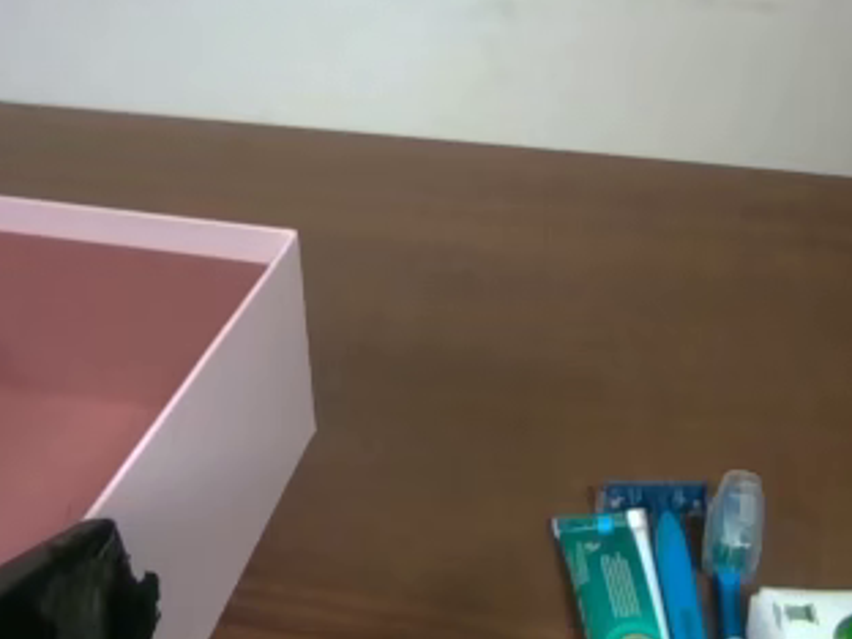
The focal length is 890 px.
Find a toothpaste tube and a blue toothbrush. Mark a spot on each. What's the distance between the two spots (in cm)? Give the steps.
Toothpaste tube: at (604, 542), depth ~ 30.6 cm
Blue toothbrush: at (738, 506), depth ~ 30.7 cm
Offset in the image plane ~ 4.8 cm
Depth offset = 30.7 - 30.6 = 0.1 cm
Straight-line distance = sqrt(offset in the image plane**2 + depth offset**2) = sqrt(4.8**2 + 0.1**2) = 4.8 cm
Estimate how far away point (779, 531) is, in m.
0.330
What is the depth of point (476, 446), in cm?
36.0
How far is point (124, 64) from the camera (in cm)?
63.0
